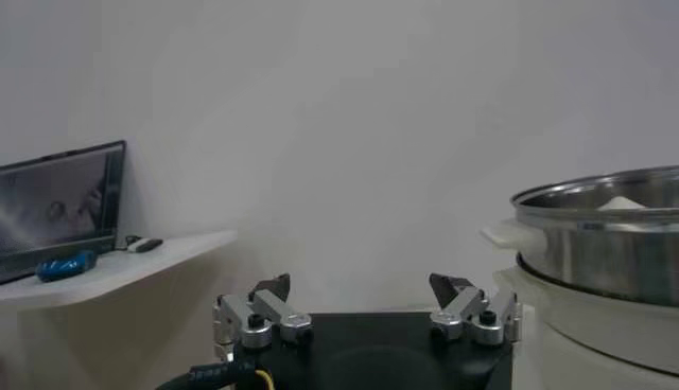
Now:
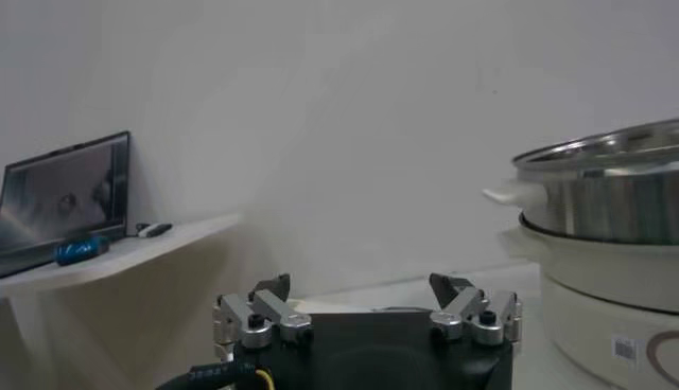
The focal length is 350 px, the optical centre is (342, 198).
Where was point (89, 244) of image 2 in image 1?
[75, 260]
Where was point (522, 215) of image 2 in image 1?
[519, 255]
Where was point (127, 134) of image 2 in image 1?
[123, 143]
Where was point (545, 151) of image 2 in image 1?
[546, 189]
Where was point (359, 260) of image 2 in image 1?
[351, 283]
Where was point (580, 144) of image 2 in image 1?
[580, 185]
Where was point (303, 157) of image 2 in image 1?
[300, 177]
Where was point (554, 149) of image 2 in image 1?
[554, 188]
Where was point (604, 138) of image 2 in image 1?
[603, 180]
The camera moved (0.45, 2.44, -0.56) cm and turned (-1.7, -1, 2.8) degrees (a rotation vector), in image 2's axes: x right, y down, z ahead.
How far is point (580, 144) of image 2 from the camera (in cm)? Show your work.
In image 1: (580, 185)
Lens distortion: small
With the camera's turn undone = (580, 185) rotated by (1.7, 1, -2.8) degrees = (588, 162)
Shift in y = 162 − 144 = 18 px
Pixels from centre = 162 − 198 = -36 px
Depth = (focal length × move down − pixels from centre × move ahead) ÷ shift = (350 × 2.44 − (-36) × (-0.56)) ÷ 18 = (854 − 20.16) ÷ 18 = 833.84 ÷ 18 = 46.3 cm
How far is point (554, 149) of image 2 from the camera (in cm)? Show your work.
In image 1: (554, 188)
Lens distortion: small
With the camera's turn undone = (554, 188) rotated by (1.7, 1, -2.8) degrees = (562, 167)
Shift in y = 167 − 149 = 18 px
Pixels from centre = 167 − 198 = -31 px
Depth = (focal length × move down − pixels from centre × move ahead) ÷ shift = (350 × 2.44 − (-31) × (-0.56)) ÷ 18 = (854 − 17.36) ÷ 18 = 836.64 ÷ 18 = 46.5 cm
